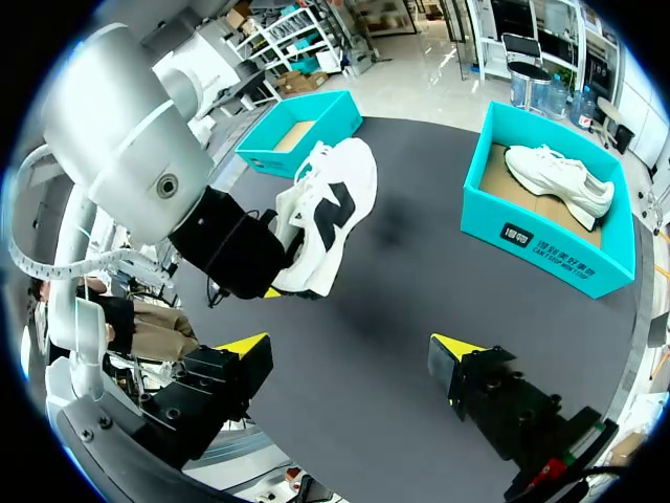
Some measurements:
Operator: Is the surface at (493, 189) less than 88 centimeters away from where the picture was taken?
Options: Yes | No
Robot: Yes
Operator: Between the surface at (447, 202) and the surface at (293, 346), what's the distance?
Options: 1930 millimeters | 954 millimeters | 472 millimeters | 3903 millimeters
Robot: 472 millimeters
